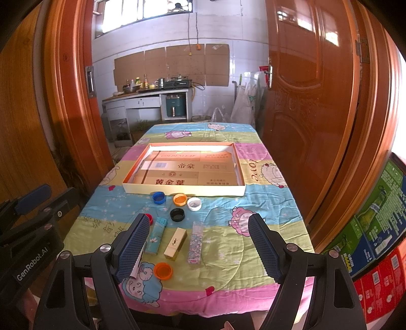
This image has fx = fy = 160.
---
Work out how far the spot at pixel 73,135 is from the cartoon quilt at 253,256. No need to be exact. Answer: 49 cm or so.
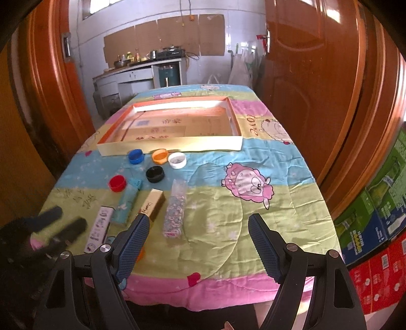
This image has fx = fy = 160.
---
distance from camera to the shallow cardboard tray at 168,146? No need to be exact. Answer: Roughly 28 cm from the viewpoint.
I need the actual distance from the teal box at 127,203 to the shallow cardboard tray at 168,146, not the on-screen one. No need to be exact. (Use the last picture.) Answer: Roughly 13 cm in a straight line.
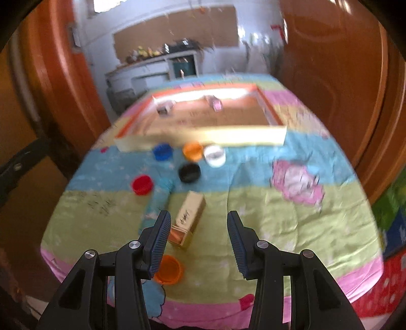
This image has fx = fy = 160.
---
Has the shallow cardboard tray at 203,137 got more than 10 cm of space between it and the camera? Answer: Yes
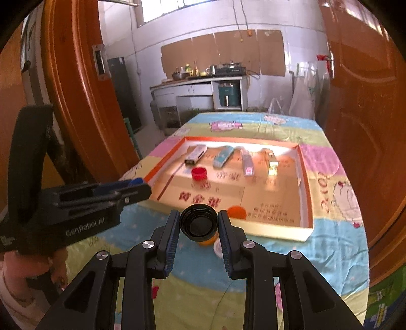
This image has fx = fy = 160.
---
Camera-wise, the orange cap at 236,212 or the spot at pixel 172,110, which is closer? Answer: The closer one is the orange cap at 236,212.
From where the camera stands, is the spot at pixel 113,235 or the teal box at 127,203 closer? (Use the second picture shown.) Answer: It's the spot at pixel 113,235.
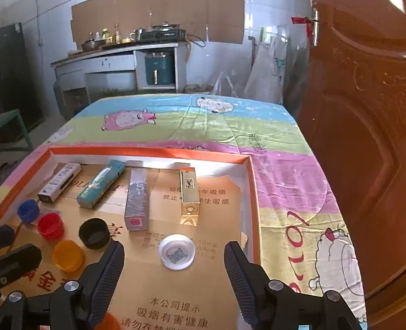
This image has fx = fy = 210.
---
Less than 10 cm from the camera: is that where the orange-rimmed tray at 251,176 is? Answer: No
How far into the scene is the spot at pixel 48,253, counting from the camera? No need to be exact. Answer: Around 15 cm.
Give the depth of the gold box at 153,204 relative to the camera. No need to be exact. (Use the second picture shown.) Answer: About 19 cm.
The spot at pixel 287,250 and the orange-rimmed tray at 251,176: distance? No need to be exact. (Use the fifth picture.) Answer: About 9 cm apart.
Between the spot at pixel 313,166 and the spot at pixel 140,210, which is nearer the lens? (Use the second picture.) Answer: The spot at pixel 140,210 is closer to the camera.
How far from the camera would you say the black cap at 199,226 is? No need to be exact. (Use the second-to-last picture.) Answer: Estimated at 12 cm.
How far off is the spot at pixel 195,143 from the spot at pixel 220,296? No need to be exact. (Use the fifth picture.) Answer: I get 23 cm.
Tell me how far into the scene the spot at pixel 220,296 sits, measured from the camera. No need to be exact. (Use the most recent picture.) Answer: 14 cm from the camera.
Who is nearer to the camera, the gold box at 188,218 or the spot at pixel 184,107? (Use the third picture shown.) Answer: Going with the gold box at 188,218.
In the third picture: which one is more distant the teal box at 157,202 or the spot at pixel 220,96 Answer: That's the spot at pixel 220,96.
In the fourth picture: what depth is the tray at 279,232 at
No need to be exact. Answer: The tray at 279,232 sits about 18 cm away.
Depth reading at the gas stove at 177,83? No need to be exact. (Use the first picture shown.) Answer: 156 cm or so.
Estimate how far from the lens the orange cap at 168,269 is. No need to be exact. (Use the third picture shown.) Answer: About 13 cm from the camera.
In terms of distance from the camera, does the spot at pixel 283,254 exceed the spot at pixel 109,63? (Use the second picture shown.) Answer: No
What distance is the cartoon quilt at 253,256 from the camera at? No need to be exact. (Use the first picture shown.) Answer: The camera is 24 cm from the cartoon quilt at 253,256.
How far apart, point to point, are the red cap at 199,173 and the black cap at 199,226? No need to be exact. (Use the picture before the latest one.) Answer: Roughly 21 cm in a straight line.
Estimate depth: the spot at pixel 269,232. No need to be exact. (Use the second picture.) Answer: It's about 8 cm away.
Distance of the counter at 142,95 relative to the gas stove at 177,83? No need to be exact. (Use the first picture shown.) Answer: Approximately 46 cm.
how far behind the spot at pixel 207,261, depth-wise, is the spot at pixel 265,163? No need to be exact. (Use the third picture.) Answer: I'd say 7 cm.
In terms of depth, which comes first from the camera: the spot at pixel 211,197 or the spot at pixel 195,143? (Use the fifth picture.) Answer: The spot at pixel 211,197 is closest.
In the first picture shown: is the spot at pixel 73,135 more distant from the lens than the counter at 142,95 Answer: No
